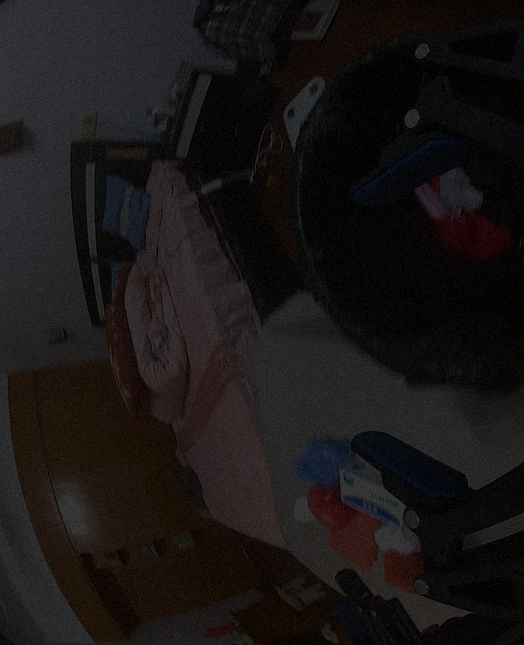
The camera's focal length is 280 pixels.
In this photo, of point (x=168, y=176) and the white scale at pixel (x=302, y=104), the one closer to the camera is the white scale at pixel (x=302, y=104).
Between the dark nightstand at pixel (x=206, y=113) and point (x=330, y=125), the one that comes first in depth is point (x=330, y=125).
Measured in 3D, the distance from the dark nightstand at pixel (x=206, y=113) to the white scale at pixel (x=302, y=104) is 44.1 centimetres.
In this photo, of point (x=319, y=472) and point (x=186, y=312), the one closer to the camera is point (x=319, y=472).
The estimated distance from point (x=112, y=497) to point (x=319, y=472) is 317.3 centimetres.
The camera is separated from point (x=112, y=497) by 232.2 centimetres.
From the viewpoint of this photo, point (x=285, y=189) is 114.9 centimetres away.
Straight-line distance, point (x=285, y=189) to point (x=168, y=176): 64.2 centimetres.
